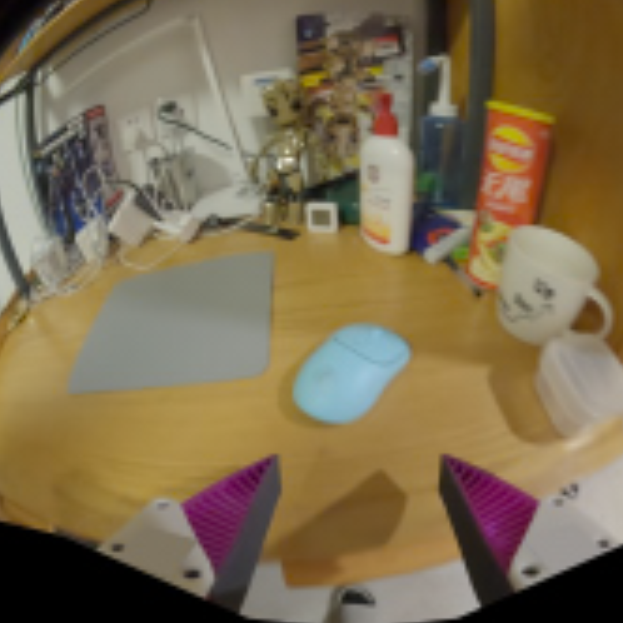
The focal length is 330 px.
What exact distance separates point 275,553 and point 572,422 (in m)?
0.235

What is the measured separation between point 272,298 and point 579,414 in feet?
1.054

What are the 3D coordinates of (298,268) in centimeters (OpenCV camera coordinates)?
(-1.7, -5.4, 40.7)

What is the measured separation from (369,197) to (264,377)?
0.793 ft

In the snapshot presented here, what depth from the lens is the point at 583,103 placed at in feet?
0.580

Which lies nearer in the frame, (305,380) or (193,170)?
(305,380)

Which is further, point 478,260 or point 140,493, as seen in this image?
point 478,260

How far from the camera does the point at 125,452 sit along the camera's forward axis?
23.7cm

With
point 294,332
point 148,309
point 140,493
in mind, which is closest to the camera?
point 140,493

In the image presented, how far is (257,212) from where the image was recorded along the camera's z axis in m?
0.527

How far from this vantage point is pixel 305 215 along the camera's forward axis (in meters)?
0.507

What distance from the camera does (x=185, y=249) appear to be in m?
0.492

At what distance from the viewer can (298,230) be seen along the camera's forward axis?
0.477 m

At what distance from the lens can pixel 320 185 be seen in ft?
1.822

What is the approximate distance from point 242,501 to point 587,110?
0.399 m

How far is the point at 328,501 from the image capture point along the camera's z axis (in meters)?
0.196

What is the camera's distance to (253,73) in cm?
47.9

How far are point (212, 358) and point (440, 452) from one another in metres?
0.222

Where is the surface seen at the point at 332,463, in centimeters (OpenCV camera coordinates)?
(1.3, 10.8, 21.7)

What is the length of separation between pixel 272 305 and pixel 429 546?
277 mm

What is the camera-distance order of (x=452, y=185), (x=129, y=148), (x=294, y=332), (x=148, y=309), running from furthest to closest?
1. (x=129, y=148)
2. (x=452, y=185)
3. (x=148, y=309)
4. (x=294, y=332)

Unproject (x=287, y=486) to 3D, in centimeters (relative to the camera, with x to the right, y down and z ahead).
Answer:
(-2.0, 12.1, 20.7)
